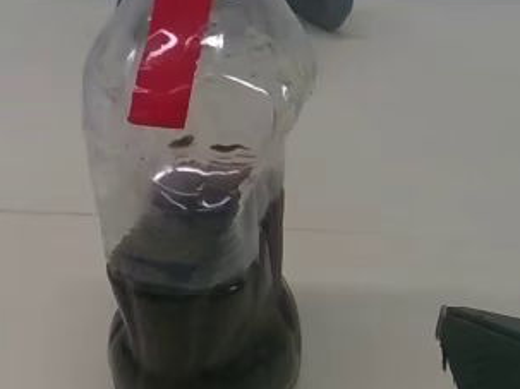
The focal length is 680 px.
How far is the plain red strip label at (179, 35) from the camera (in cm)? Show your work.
Physical span: about 1.1 cm
Edges: (150, 30), (201, 40)
Apparent span = sqrt((201 - 150)^2 + (40 - 30)^2) = 52 px
Distance from the camera = focal length * physical span / apparent span = 680 * 1.1 / 52 = 14.4 cm
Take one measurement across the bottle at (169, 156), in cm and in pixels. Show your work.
Physical span: about 4.7 cm
Edges: (90, 156), (284, 156)
Apparent span = 284 - 90 = 194 px
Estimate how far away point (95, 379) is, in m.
0.229
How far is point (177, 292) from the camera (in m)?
0.168
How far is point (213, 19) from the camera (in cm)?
14.6
